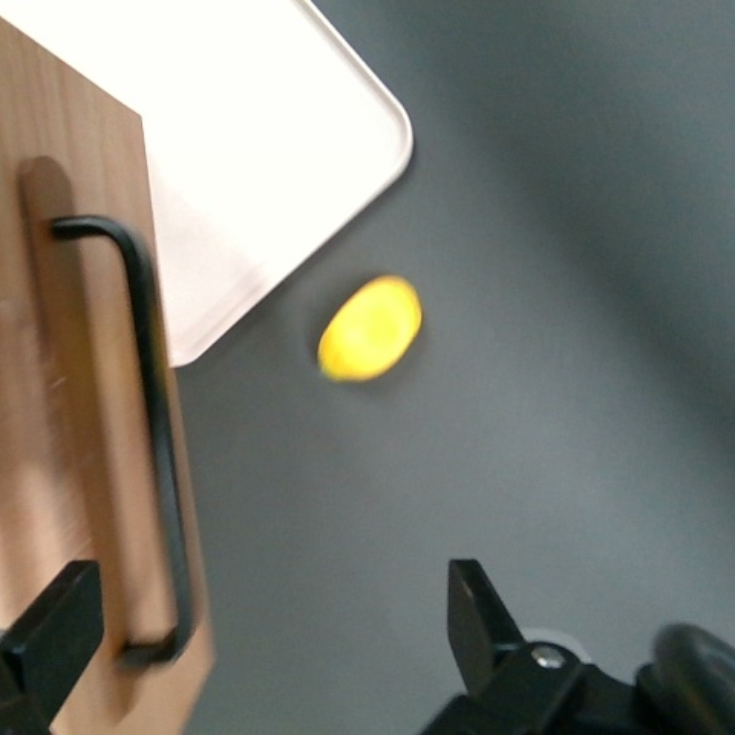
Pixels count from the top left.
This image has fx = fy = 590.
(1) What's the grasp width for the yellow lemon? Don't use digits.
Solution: Five centimetres.
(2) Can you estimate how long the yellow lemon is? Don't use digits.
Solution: Nine centimetres.
